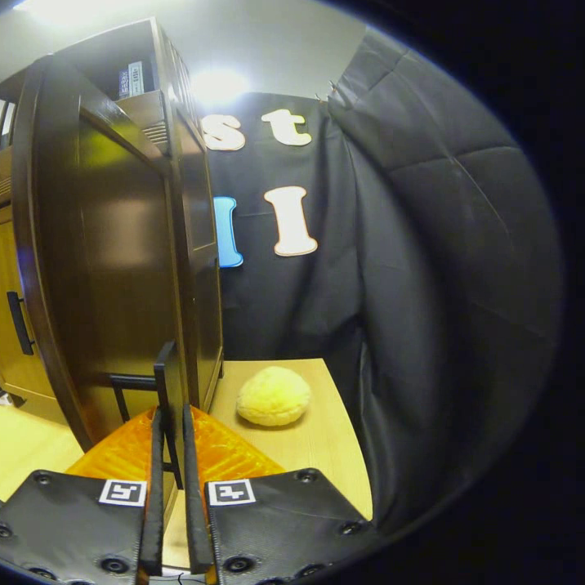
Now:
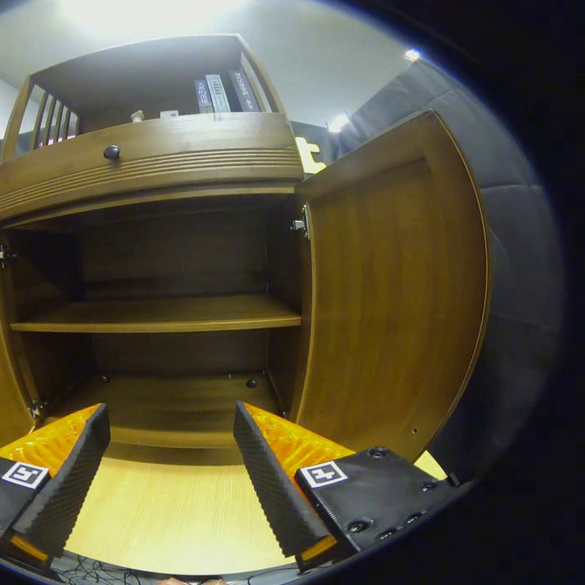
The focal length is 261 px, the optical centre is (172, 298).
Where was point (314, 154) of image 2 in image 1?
[299, 126]
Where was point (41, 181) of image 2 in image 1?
out of view
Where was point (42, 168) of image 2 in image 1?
out of view
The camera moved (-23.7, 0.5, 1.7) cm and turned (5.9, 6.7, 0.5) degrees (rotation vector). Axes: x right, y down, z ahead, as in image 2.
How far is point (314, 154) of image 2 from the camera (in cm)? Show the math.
Match in image 1: (299, 126)
Lens distortion: too large to triangulate
Estimated depth: about 96.6 cm
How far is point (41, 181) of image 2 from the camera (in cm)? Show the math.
Match in image 1: out of view, so can't triangulate
Estimated depth: about 37.7 cm
